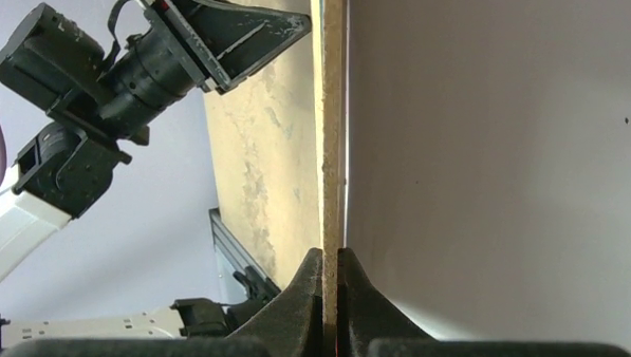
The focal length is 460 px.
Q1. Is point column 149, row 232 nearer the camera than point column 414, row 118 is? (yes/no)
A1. no

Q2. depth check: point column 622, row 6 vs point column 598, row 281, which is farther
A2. point column 598, row 281

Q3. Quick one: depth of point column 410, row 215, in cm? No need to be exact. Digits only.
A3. 34

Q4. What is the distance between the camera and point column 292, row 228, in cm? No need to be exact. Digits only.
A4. 56

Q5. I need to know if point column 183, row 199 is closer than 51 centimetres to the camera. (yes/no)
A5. no

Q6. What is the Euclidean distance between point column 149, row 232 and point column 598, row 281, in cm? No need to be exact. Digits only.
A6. 78

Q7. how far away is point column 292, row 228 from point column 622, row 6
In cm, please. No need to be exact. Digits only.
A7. 43

